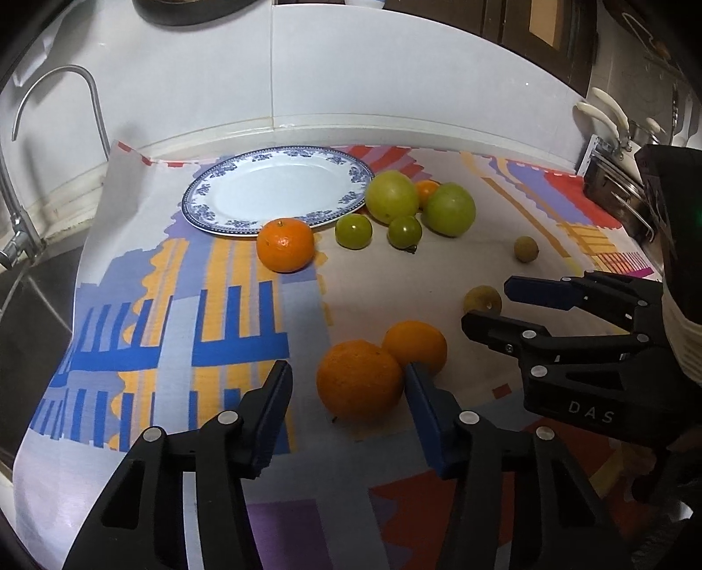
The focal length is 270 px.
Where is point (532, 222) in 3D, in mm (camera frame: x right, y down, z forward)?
(244, -100, 285)

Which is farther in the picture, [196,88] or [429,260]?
[196,88]

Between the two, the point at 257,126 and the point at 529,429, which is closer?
the point at 529,429

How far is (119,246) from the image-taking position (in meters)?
0.212

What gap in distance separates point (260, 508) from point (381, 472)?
61mm

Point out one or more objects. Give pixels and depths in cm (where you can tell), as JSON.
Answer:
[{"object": "tap", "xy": [94, 90]}, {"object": "small brown fruit", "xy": [481, 299], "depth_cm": 15.8}, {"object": "blue-rimmed white plate", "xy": [197, 200], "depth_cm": 24.5}, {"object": "dark metal rack", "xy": [614, 192]}, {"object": "white tiled wall", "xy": [351, 65], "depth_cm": 27.4}, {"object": "tangerine", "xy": [285, 245], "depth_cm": 17.4}]

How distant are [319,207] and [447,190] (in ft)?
0.392

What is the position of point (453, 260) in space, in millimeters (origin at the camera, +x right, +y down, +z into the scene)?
(89, -32, 215)

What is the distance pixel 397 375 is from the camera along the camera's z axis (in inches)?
4.52

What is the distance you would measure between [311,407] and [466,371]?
0.304ft

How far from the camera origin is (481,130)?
1.249 feet

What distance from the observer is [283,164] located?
1.045 ft

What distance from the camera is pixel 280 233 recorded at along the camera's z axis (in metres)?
0.173

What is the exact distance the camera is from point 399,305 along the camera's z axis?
0.179 meters

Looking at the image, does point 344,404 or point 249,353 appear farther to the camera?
point 249,353

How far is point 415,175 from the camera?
0.330 meters

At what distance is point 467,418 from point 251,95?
419 millimetres

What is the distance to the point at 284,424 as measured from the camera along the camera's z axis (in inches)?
4.87
